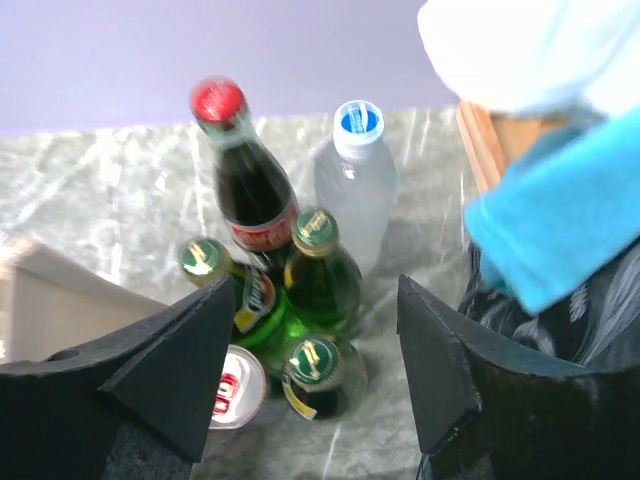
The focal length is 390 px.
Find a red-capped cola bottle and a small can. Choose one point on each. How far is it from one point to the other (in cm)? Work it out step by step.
Red-capped cola bottle: at (245, 180), depth ≈ 24.8 cm
Small can: at (235, 385), depth ≈ 24.9 cm
Offset across the image ≈ 13.0 cm
Depth offset = 24.9 - 24.8 = 0.1 cm
Straight-line distance = √(offset across the image² + depth offset²) = √(13.0² + 0.1²) = 13.0 cm
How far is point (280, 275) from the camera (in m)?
0.355
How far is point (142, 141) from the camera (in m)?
0.500
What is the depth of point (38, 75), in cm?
44.3
